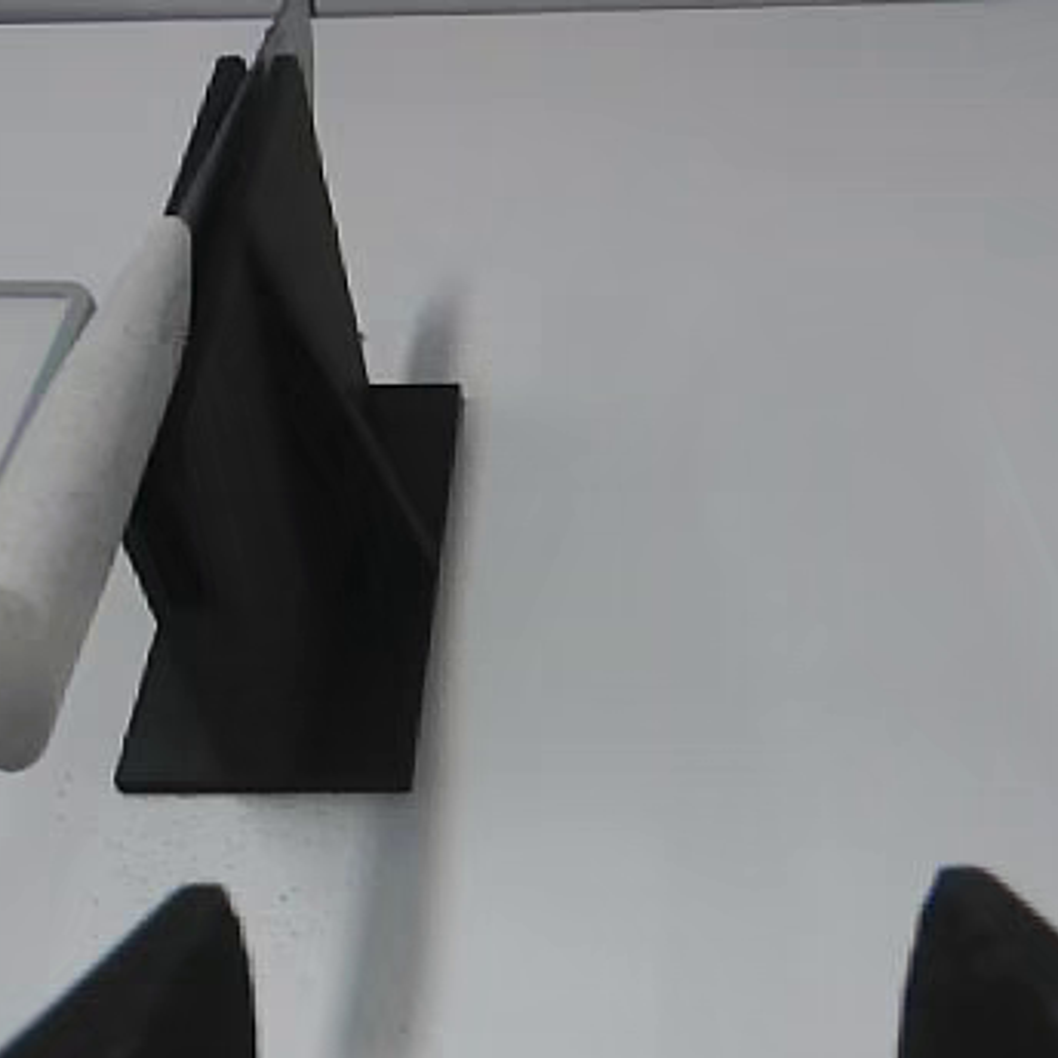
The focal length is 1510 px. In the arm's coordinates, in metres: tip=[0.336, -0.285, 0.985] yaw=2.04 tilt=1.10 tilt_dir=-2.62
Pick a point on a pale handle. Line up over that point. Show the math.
Pale handle: pixel (66, 493)
Going straight down, the gripper lands: below the picture
Gap right in the picture ≈ -0.092 m
Gap up in the picture ≈ 0.133 m
Picture right, in the arm's axes = (cos(yaw), sin(yaw)) = (cos(2.04), sin(2.04)) = (-0.452, 0.892)
Picture up, in the arm's axes = (-sin(yaw), cos(yaw)) = (-0.892, -0.452)
Move = gap right * picture right + gap up * picture up = -0.092 * (-0.452, 0.892) + 0.133 * (-0.892, -0.452) = (-0.077, -0.142) m
New position = tip + move = (0.336, -0.285) + (-0.077, -0.142) = (0.259, -0.427) m
Length of the move = sqrt((-0.077)^2 + (-0.142)^2) = 0.162 m
Lined up before moving (within 0.02 m)? 0.162 >= 0.02, so no
